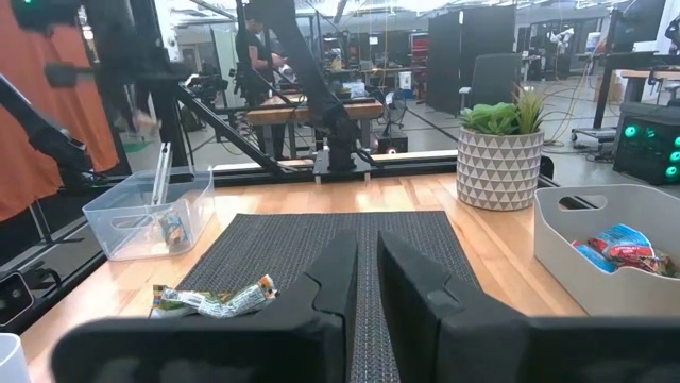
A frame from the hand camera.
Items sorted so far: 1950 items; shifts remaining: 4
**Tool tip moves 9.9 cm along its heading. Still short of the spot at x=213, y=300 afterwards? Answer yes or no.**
yes

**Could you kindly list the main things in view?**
Gripper, dark mat, wooden table, wrapped snacks, clear plastic bin, light grey bin, potted plant, part of a white cup, robot arms, office chair, orange cloth

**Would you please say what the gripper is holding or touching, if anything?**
It isn't holding anything

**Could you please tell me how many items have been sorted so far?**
1950 items

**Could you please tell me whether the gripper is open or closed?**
Slightly open

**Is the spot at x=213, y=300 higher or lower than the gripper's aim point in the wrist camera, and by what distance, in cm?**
18.3 cm down

